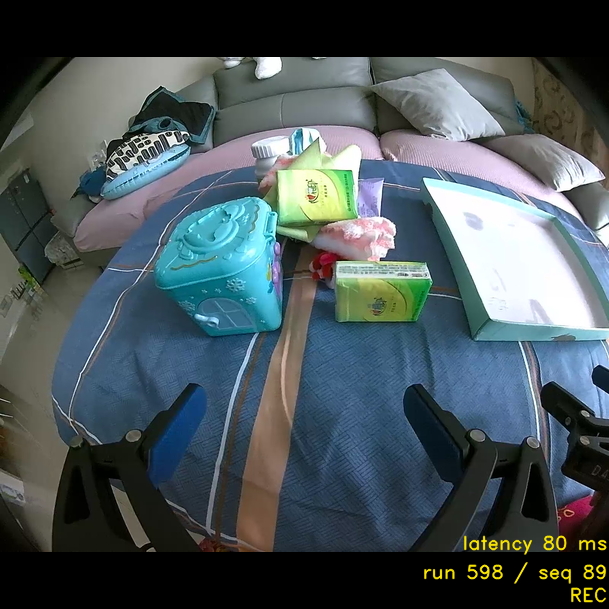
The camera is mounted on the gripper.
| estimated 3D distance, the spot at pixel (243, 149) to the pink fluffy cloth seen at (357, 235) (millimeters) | 666 |
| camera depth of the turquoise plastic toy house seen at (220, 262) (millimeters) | 119 |
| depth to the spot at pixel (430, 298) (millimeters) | 176 |
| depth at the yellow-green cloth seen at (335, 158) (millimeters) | 177 |
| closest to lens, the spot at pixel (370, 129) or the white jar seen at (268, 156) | white jar seen at (268, 156) |
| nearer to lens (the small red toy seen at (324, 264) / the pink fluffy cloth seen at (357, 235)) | pink fluffy cloth |
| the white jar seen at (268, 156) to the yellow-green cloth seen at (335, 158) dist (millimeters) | 103 |
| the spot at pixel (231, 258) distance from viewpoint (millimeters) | 119 |
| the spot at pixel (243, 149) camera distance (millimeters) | 571 |
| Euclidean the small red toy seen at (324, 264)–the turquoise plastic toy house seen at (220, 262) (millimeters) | 90 |
